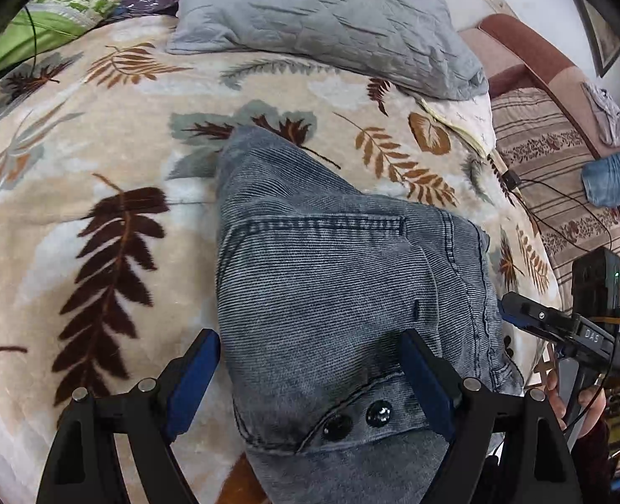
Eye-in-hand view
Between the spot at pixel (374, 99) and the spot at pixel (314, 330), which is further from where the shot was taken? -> The spot at pixel (374, 99)
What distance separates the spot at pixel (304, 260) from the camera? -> Around 10.8 centimetres
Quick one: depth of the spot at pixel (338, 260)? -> Around 11.2 centimetres
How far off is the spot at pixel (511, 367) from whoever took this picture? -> Around 15.7 centimetres
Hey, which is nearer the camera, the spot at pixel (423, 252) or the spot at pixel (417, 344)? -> The spot at pixel (417, 344)
